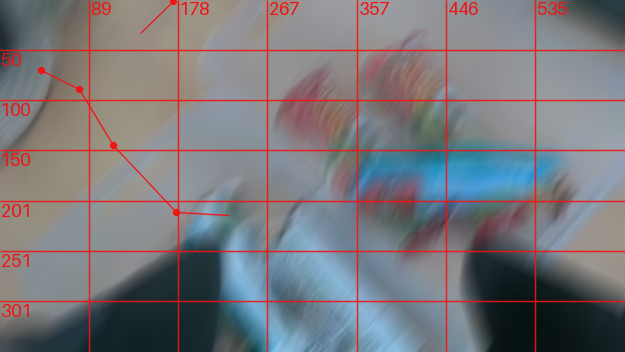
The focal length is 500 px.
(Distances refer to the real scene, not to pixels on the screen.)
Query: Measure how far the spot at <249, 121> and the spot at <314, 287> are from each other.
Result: 3.9 in
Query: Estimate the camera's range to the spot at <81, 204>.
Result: 9.7 in
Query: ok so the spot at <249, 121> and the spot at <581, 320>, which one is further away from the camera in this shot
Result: the spot at <249, 121>
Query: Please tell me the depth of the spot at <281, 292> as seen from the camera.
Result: 10.9 in
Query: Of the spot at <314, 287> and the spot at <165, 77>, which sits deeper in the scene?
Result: the spot at <165, 77>
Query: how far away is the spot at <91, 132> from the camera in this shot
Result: 13.8 in
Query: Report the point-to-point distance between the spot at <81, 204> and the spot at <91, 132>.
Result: 4.8 in
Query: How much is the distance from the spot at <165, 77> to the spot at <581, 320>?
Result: 13.2 in
